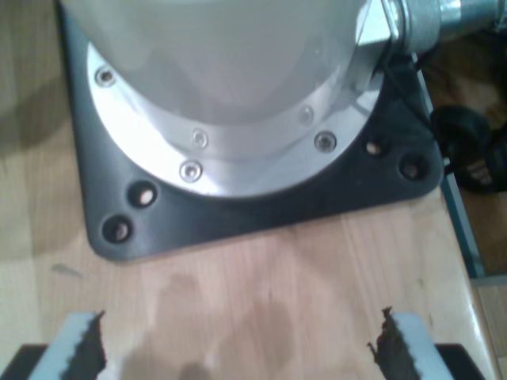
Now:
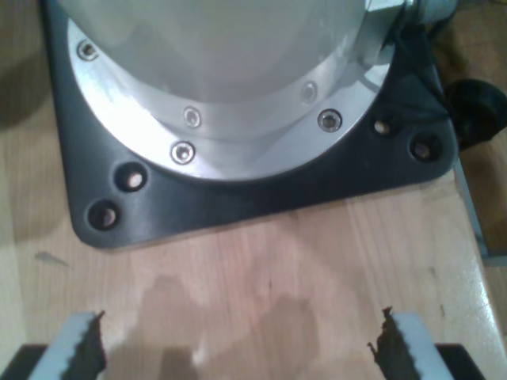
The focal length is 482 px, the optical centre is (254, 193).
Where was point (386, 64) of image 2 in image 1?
[376, 90]
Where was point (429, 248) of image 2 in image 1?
[418, 261]
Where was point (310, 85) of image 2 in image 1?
[307, 110]
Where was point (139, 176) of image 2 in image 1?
[150, 193]
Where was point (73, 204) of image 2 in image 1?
[88, 219]
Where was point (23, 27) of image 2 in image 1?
[43, 56]
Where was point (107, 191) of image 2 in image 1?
[120, 207]
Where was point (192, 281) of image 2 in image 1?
[197, 291]
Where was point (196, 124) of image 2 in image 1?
[204, 145]
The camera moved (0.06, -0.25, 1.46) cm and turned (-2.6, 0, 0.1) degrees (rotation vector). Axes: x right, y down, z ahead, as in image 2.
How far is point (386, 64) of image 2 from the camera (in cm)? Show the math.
In image 1: (376, 90)
Lens distortion: small
Without the rotation = (376, 90) rotated by (2.6, 0, -0.1) degrees = (377, 67)
Shift in x = 377 - 386 = -9 px, too small to triangulate
Estimated depth ~ 17.5 cm
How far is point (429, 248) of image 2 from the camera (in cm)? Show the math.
In image 1: (418, 261)
Lens distortion: small
Without the rotation = (418, 261) rotated by (2.6, 0, -0.1) degrees = (417, 239)
Shift in x = 417 - 429 = -12 px
Pixels from centre = 417 - 254 = 163 px
Depth = (focal length * move right - pixels from centre * move ahead) / shift = (482 * 0.06 - 163 * 1.46) / (-12) = (28.92 - 237.98) / (-12) = -209.06 / (-12) = 17.4 cm
